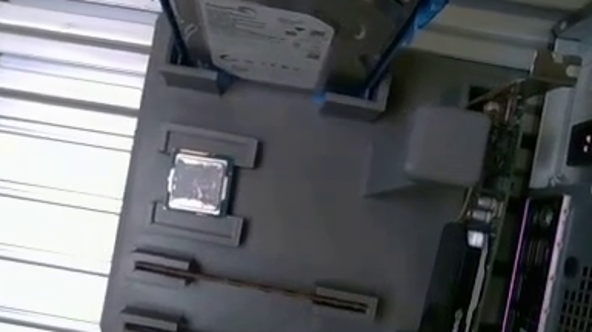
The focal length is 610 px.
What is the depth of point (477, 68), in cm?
36.8
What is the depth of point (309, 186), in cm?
36.6
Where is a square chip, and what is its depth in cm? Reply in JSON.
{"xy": [199, 182], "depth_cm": 35.6}
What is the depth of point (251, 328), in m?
0.368
